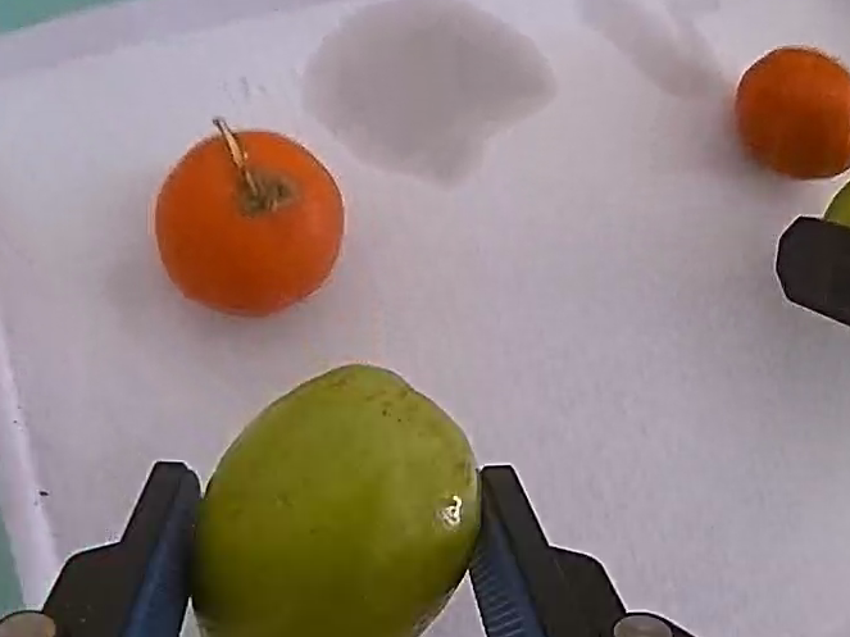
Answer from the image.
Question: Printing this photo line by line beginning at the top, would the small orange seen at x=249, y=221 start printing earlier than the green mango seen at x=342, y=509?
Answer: Yes.

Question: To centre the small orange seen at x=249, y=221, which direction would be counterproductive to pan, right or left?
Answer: Right.

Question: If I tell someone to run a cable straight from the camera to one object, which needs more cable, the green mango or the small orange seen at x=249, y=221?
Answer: The small orange.

